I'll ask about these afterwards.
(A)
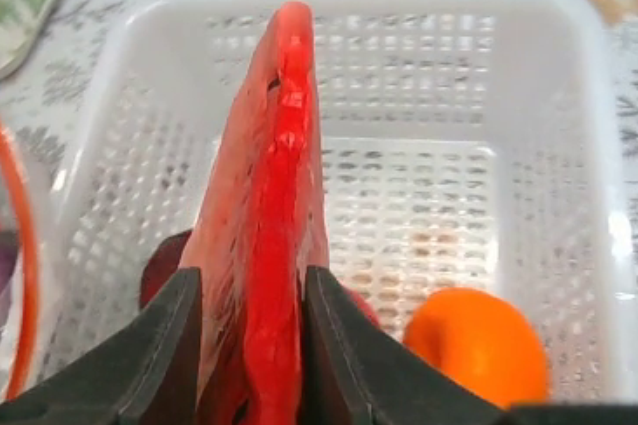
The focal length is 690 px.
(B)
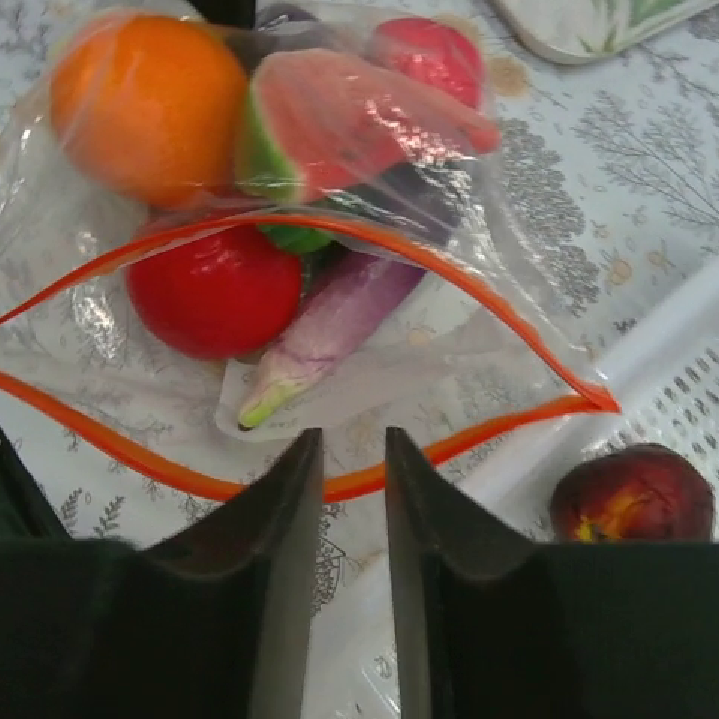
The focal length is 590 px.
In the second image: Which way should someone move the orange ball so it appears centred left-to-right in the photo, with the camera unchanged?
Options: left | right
right
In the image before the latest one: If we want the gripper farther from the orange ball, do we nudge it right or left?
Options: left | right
left
